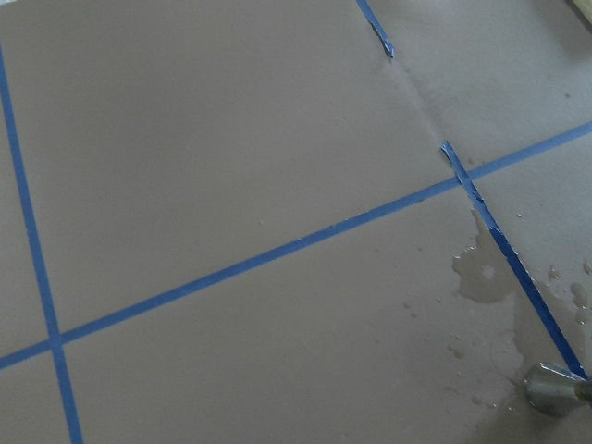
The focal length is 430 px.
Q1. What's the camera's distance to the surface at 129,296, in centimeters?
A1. Approx. 39.0 cm.

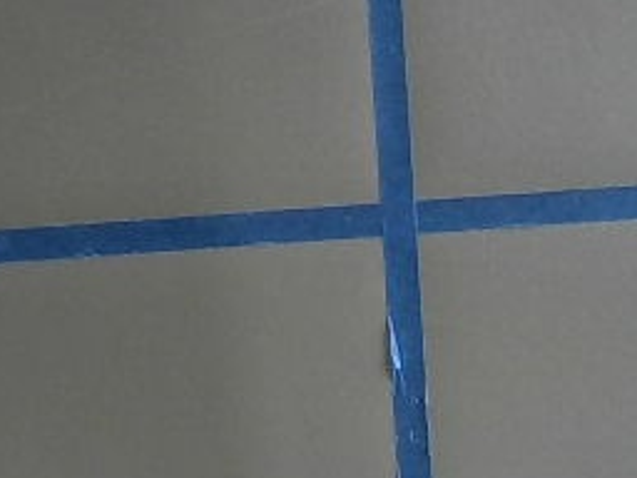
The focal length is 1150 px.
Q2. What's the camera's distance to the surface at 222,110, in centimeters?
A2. Approx. 34.0 cm.

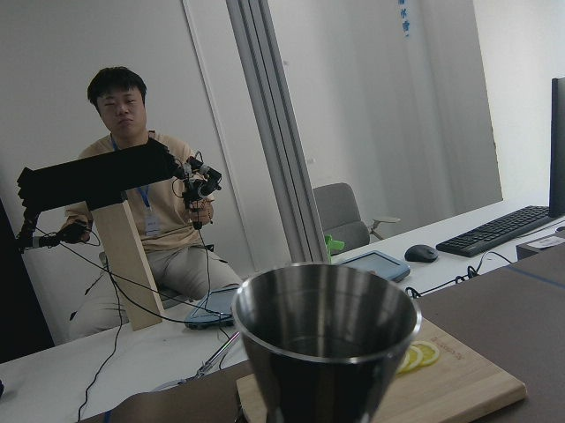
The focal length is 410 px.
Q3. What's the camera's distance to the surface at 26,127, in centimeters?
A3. Approx. 230.6 cm.

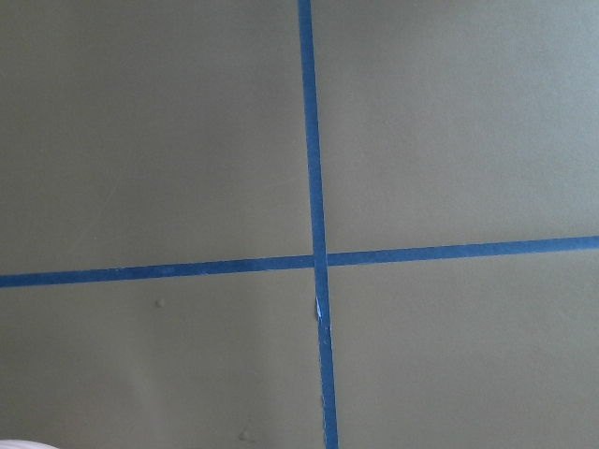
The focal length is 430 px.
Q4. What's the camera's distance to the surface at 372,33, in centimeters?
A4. Approx. 34.3 cm.

